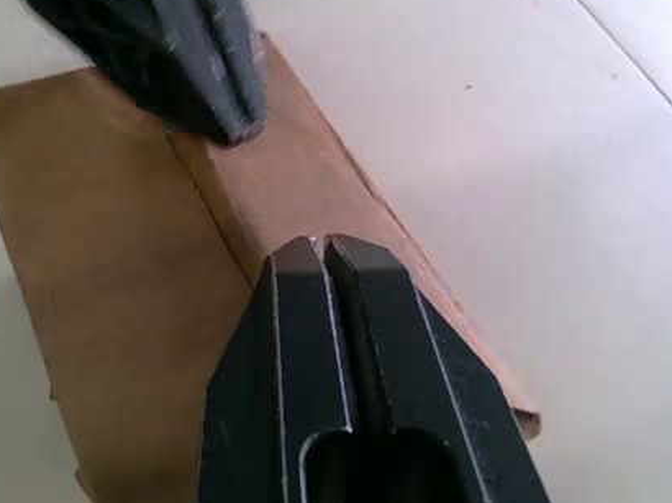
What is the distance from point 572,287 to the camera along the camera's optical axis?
0.178 m

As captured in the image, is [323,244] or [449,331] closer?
[449,331]

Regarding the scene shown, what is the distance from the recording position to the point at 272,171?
0.119 m

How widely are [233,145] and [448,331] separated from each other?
60 mm

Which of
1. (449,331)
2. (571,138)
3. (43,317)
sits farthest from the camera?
(571,138)

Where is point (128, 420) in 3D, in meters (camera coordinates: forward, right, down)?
(0.095, -0.031, 0.026)

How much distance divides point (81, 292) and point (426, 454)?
0.224 feet

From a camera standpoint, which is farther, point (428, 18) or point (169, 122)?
point (428, 18)

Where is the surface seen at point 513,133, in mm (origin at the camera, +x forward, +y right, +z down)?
(207, 56, -37)

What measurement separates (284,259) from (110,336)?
0.103 ft

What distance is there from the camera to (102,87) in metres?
0.118

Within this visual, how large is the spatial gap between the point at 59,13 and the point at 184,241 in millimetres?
43

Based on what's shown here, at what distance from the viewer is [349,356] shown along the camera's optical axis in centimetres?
7.1

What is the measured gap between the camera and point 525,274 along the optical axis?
17.8cm

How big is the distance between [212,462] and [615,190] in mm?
174

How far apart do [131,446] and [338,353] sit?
0.042 m

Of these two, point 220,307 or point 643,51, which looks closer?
point 220,307

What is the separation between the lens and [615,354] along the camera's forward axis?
169 millimetres

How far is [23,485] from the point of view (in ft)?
0.416

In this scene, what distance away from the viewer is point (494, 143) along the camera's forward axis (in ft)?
0.669

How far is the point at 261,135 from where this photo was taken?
0.399 feet

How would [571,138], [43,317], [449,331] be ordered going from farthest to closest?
[571,138]
[43,317]
[449,331]

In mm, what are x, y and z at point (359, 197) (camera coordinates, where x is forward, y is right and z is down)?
(123, 4, -10)
